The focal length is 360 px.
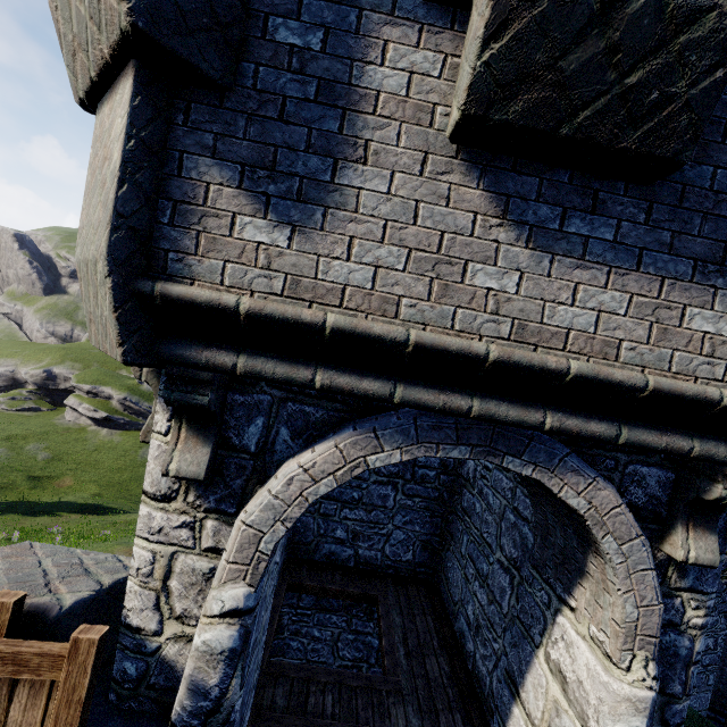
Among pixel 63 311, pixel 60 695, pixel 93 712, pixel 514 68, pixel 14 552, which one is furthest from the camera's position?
pixel 63 311

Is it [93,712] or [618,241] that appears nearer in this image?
[618,241]

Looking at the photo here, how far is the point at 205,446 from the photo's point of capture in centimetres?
269

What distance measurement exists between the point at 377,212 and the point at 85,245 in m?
1.96

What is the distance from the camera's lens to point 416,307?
2.34 meters

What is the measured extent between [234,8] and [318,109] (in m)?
0.72

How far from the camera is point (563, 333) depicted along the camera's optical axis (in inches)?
93.9

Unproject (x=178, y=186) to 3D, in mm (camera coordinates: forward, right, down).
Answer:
(2242, -1139, -1090)

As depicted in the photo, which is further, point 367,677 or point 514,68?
point 367,677

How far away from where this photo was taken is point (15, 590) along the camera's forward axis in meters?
2.66

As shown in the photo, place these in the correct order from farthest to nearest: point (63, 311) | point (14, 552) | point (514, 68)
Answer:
point (63, 311)
point (14, 552)
point (514, 68)

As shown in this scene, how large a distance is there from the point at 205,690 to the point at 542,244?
3884mm

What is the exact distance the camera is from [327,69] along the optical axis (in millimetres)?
2236

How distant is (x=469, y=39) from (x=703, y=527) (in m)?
3.87

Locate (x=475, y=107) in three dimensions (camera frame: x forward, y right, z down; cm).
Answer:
(200, 62, -141)

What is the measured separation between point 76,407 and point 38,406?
24.6 ft

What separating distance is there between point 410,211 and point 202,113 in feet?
4.61

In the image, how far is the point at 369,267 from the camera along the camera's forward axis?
2.31 meters

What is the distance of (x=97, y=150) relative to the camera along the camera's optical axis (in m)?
2.47

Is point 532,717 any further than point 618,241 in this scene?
Yes

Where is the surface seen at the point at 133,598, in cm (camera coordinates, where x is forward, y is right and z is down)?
(290, -184, 187)

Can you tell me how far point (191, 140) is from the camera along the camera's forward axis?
7.31 ft

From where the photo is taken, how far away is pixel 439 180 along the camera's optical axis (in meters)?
2.30
